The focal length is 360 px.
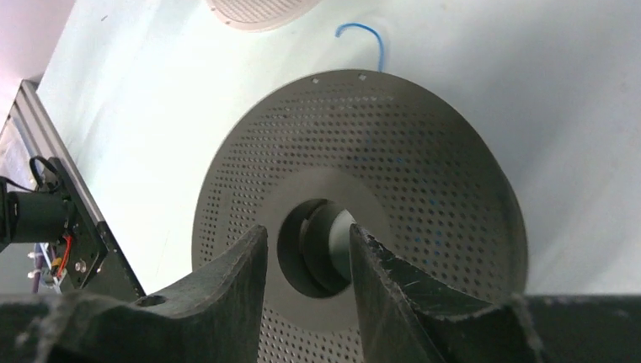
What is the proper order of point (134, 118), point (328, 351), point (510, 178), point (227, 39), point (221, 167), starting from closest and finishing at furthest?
point (328, 351), point (510, 178), point (221, 167), point (227, 39), point (134, 118)

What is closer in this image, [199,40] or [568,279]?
[568,279]

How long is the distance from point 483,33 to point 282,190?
0.159m

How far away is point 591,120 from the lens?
0.196 metres

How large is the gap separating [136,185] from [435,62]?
0.337m

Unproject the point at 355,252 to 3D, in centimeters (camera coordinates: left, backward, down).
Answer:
(-1.2, -13.0, 2.5)

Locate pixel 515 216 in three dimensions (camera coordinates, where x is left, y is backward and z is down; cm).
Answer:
(-8.2, -15.3, 1.5)

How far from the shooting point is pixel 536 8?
217 mm

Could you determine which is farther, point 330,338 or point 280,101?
point 280,101

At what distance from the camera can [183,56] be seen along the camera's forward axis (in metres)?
0.385

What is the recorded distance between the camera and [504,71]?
22.2cm

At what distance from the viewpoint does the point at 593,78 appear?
0.198m

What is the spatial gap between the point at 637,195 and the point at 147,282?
1.313 feet

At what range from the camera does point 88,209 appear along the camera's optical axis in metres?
0.446

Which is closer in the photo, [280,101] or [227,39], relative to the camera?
[280,101]

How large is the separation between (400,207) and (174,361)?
0.136 m

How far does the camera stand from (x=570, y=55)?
0.205 m

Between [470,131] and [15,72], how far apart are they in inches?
28.85

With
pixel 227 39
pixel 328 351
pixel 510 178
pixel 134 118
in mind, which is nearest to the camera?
pixel 328 351

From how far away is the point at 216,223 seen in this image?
0.237 m

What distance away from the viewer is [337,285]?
0.209 meters

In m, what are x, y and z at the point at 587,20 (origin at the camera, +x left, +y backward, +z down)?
(-0.146, -0.203, -0.088)

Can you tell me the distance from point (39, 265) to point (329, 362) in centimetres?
50.4
